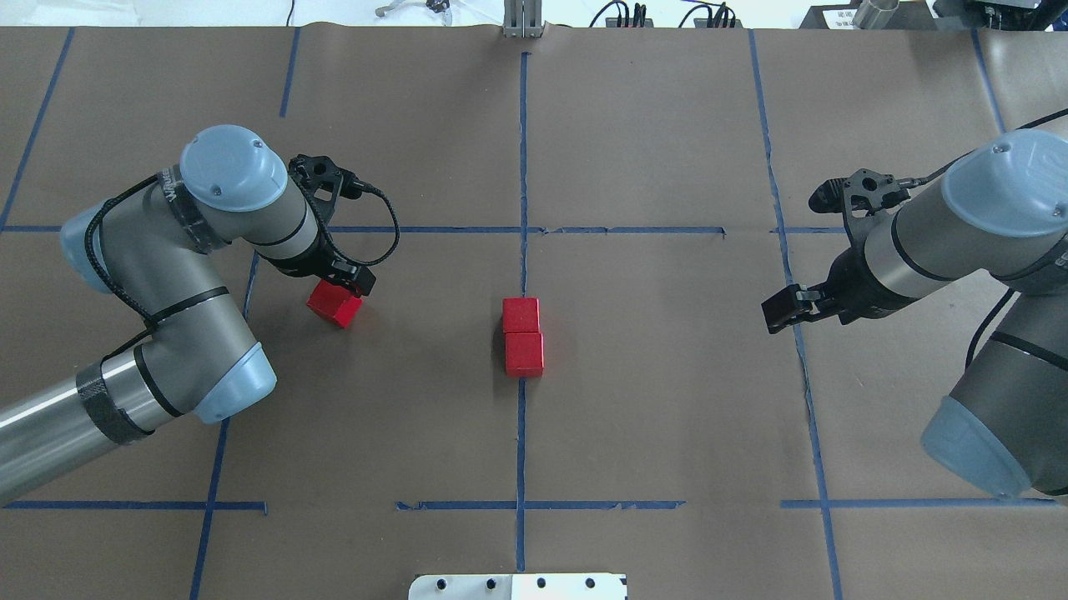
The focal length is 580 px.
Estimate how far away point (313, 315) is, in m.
0.85
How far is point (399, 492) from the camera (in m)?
0.76
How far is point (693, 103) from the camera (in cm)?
98.3
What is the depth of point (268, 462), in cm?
77.0
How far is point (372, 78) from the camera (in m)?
0.99
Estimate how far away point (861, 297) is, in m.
0.54
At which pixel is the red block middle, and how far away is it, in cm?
(520, 313), 79.4 cm
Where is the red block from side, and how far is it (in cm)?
(524, 351), 77.9 cm
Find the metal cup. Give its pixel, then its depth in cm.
(870, 14), 107.8 cm
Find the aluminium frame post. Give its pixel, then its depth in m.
(522, 18), 0.992 m
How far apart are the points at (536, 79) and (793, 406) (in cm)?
66.0
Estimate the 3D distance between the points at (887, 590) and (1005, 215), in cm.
55.0
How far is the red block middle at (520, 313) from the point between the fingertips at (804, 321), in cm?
35.5
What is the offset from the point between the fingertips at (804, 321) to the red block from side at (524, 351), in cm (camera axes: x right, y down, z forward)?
-33.4, 4.3, 8.8
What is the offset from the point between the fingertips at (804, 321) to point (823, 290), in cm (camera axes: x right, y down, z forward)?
-2.8, -3.5, -10.2
